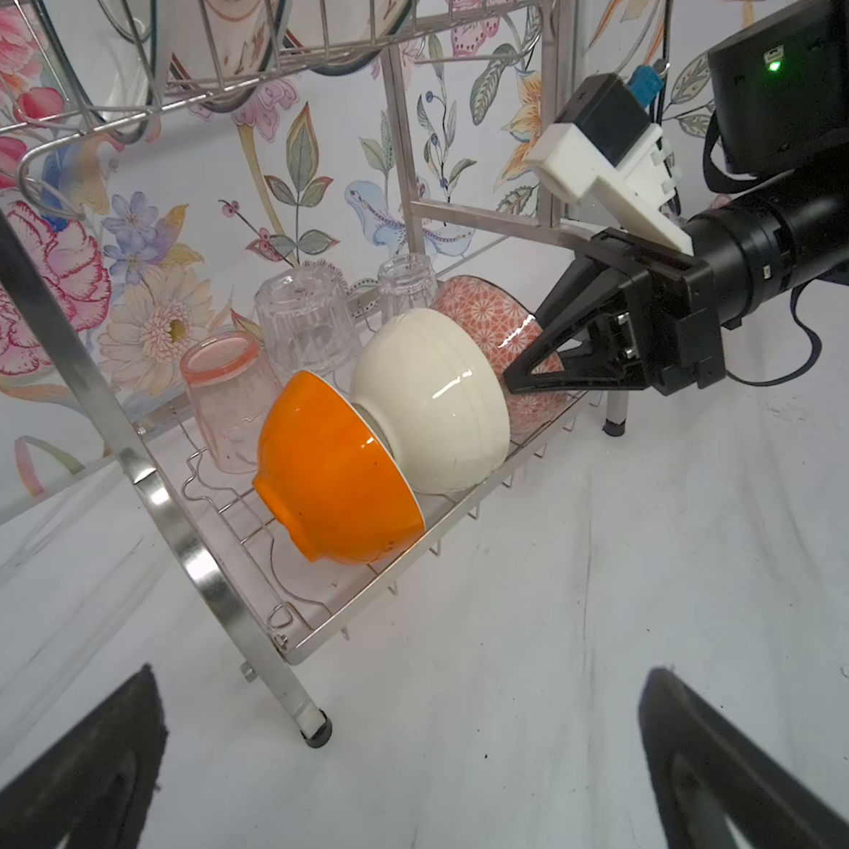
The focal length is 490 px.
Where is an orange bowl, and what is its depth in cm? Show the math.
Pixel: (329, 480)
Endpoints: (273, 405), (385, 556)
Apparent size = √((385 - 273)² + (556 - 405)²) = 188 px
Real size ≈ 9.5 cm
Distance = focal length · real size / apparent size = 490 · 9.5 / 188 = 24.8 cm
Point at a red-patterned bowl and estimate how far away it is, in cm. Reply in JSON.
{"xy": [483, 309], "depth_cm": 29.6}
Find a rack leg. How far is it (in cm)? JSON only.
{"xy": [619, 429], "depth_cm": 40.5}
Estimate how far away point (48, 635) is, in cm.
35.3
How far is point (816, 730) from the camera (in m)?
0.24
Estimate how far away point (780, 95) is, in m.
0.22
